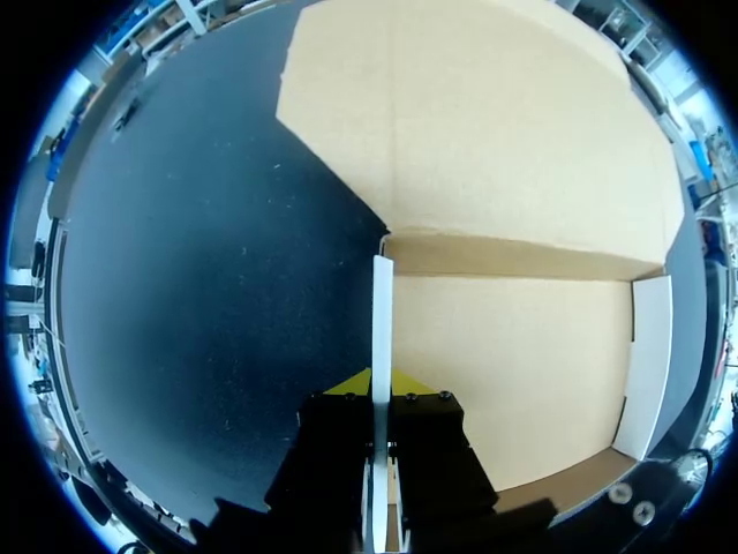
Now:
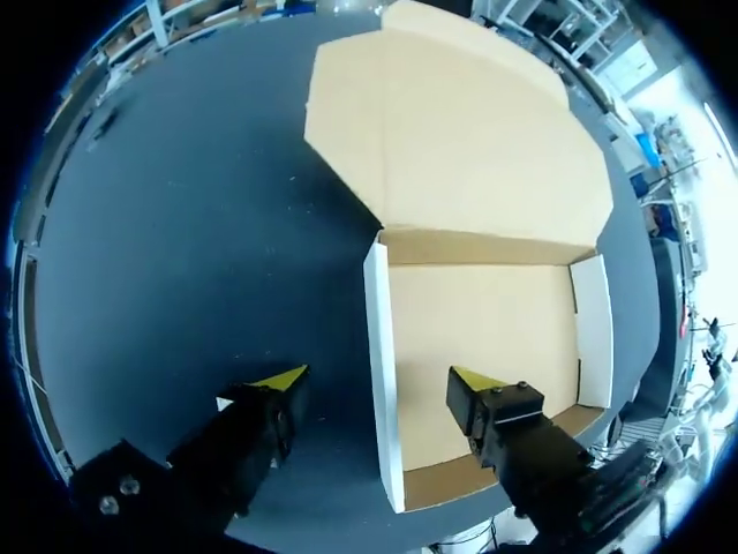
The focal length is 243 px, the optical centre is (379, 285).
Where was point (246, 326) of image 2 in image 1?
[222, 330]
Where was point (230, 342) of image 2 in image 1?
[208, 344]
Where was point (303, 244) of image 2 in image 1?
[285, 243]
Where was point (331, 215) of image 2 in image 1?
[321, 208]
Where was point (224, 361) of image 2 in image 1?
[202, 362]
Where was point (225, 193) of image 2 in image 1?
[216, 183]
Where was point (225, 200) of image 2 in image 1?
[215, 191]
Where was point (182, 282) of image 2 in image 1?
[172, 276]
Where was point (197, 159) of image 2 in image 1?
[197, 148]
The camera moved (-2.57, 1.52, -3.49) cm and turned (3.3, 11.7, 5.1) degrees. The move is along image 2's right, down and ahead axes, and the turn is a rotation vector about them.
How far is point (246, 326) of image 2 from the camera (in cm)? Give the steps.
Match in image 1: (222, 330)
Lens distortion: too large to triangulate
Estimated depth ≈ 12.4 cm
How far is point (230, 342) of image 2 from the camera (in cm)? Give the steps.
Match in image 1: (208, 344)
Lens distortion: too large to triangulate
Estimated depth ≈ 12.1 cm
